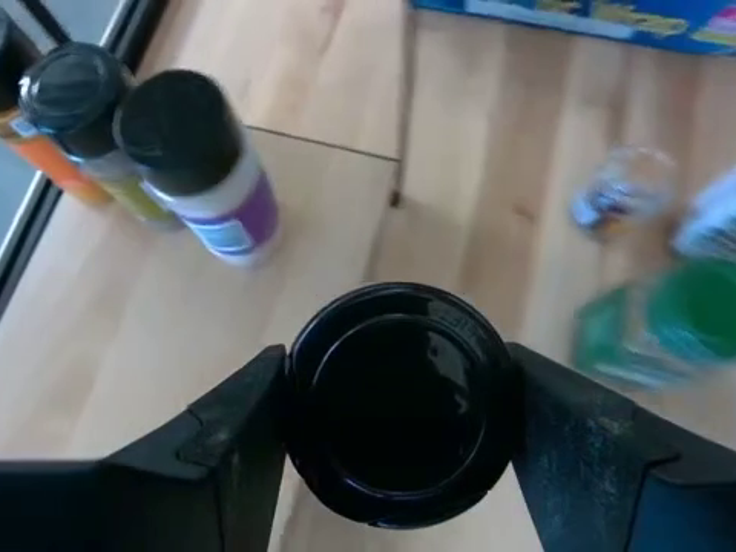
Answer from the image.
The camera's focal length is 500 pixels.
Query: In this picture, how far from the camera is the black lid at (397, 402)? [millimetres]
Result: Approx. 87mm
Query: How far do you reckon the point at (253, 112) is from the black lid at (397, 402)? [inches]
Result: Approx. 12.7in
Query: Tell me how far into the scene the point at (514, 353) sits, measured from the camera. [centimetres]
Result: Approx. 9.9cm
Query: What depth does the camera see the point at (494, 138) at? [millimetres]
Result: Approx. 349mm
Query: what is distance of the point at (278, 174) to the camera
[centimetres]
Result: Approx. 30.1cm
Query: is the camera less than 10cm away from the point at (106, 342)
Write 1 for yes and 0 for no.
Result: 0
